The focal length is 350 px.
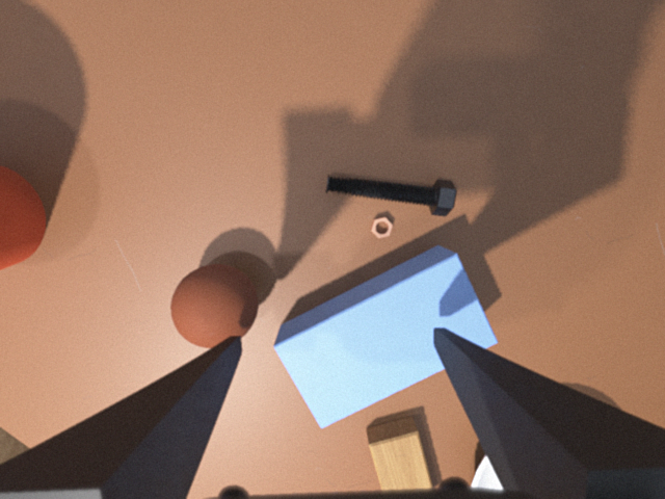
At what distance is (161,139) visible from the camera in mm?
173

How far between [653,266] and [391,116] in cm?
16.5

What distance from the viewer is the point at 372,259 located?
7.31 inches

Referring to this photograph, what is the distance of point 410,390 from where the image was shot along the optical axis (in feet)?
0.651

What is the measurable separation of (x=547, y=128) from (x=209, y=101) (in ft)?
0.559

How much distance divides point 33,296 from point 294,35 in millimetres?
191

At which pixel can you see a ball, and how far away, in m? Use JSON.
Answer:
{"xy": [214, 305], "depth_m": 0.148}

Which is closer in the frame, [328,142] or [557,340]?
[328,142]

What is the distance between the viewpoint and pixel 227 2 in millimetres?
164

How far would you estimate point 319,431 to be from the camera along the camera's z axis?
0.660 ft

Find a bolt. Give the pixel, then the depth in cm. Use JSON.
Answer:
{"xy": [400, 192], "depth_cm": 16.9}

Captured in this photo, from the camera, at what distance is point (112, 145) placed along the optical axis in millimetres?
173

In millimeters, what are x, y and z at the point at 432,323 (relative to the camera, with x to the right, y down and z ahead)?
(47, 35, 163)

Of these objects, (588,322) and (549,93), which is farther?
(588,322)

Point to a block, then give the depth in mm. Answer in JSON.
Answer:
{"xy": [380, 335], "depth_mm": 163}

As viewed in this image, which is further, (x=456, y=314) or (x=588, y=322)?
(x=588, y=322)

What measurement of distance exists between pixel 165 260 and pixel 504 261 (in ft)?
0.593

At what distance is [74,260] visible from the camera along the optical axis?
18.2cm

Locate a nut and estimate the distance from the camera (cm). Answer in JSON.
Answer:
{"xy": [388, 227], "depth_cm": 18.0}

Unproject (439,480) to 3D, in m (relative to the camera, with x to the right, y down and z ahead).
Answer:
(0.064, 0.139, 0.208)

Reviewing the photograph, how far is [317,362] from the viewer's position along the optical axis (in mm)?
165
